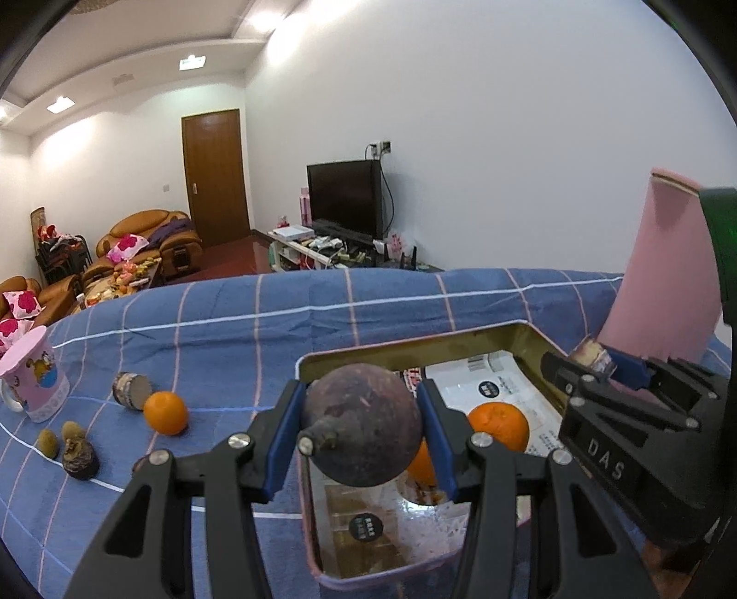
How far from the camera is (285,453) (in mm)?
78

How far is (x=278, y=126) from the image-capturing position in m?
2.439

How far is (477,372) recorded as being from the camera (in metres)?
0.230

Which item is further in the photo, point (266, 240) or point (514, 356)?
point (266, 240)

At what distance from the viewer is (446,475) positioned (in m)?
0.067

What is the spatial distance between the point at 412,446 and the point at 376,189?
148.4 centimetres

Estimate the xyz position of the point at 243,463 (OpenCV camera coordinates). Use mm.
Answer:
(-32, 41, 65)

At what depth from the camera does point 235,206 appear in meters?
3.809

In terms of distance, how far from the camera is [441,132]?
108.6 cm

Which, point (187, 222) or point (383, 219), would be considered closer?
point (383, 219)

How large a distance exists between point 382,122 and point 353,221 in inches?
25.22

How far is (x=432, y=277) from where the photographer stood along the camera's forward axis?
276mm

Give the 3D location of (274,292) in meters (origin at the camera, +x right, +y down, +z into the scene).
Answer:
(-0.082, -0.022, 0.265)

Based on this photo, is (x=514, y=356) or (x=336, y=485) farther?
(x=514, y=356)

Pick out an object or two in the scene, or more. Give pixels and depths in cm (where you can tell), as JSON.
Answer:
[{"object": "pink-rimmed tin tray", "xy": [415, 348], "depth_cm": 21.7}, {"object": "pink cup", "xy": [35, 373]}, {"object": "dark purple round fruit", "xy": [364, 429], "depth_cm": 8.7}]

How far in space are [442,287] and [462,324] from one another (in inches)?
1.61

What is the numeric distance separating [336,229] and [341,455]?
5.985ft

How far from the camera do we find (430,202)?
1300 millimetres
